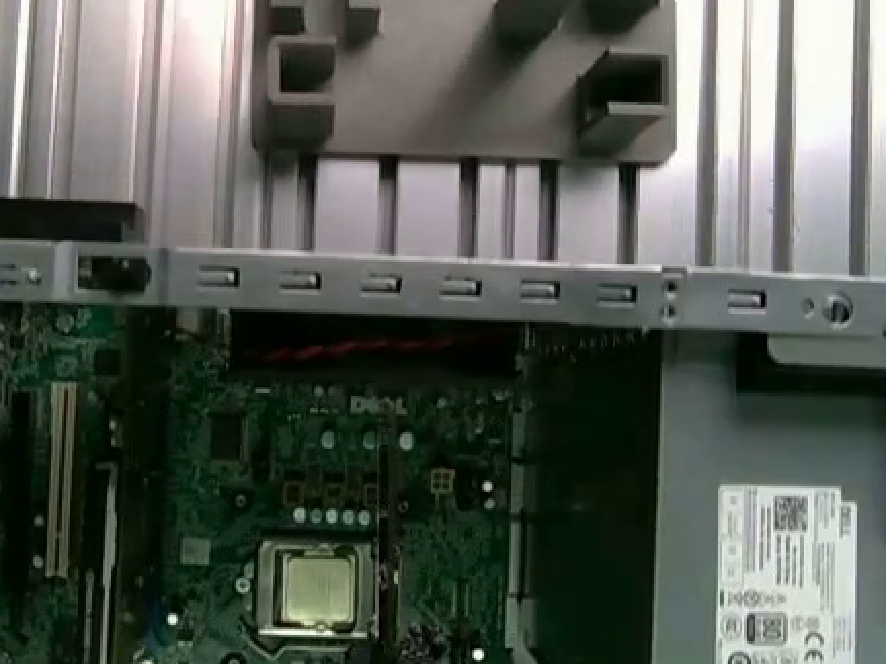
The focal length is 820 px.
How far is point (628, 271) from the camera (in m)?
0.225
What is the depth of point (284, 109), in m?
0.358
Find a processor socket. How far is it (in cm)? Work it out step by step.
Location: (314, 583)
Edges: (257, 589), (374, 589)
Apparent size = 374 - 257 = 117 px
Real size ≈ 5.3 cm
Depth = focal length * real size / apparent size = 820 * 5.3 / 117 = 37.1 cm
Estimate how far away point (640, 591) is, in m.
0.248
